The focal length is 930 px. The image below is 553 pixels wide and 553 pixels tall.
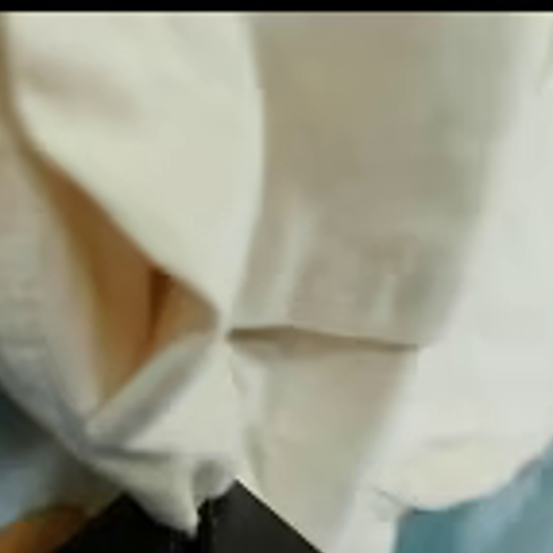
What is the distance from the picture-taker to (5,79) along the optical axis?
12.8 cm

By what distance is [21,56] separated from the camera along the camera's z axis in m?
0.128

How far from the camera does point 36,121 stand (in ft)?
0.429

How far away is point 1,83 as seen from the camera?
0.128 metres
